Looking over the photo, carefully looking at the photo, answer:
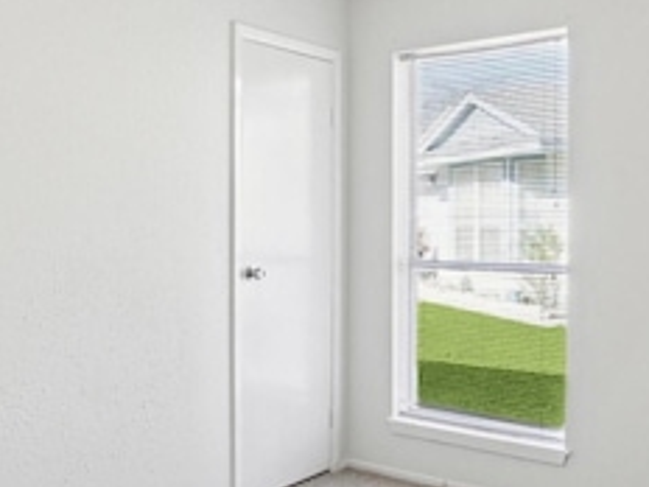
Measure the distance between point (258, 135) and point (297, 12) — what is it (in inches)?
25.0

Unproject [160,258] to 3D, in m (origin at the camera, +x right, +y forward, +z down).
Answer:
(-0.62, 3.23, 0.06)

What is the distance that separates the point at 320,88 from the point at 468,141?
755 mm

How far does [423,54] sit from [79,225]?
183 centimetres

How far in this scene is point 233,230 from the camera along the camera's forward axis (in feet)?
11.5

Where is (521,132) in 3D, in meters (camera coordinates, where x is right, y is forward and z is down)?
(0.89, 3.64, -0.50)

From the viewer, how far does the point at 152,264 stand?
3.19 metres

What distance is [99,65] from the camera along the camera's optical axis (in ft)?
9.79

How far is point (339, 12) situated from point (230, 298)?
1.54 m

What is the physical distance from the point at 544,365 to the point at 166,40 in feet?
7.60

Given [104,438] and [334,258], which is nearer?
[104,438]

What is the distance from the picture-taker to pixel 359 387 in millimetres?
4125

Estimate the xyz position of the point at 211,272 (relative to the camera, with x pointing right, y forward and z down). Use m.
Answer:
(-0.45, 3.44, 0.12)

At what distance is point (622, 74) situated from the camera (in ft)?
10.6

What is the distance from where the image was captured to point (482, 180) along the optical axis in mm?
3794

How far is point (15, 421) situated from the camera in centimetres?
276

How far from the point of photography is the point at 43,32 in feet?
9.21

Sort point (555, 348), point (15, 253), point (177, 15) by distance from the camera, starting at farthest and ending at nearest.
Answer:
point (555, 348) → point (177, 15) → point (15, 253)

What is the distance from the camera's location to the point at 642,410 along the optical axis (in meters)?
3.20

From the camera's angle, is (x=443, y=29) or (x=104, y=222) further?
(x=443, y=29)

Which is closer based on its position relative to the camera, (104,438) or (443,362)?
(104,438)

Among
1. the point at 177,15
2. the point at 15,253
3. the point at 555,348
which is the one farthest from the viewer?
the point at 555,348

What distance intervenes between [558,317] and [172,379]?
1654 millimetres
